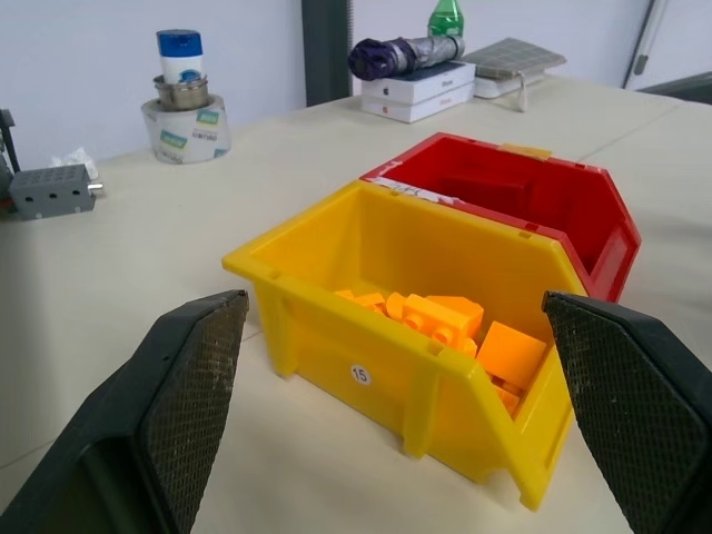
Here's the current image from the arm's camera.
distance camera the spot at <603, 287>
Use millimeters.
261

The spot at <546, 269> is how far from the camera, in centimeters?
23.3

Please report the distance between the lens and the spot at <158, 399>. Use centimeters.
6.0

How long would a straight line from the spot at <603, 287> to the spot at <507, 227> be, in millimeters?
75

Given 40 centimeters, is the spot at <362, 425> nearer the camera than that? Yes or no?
Yes

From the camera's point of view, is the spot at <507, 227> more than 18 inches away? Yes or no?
No

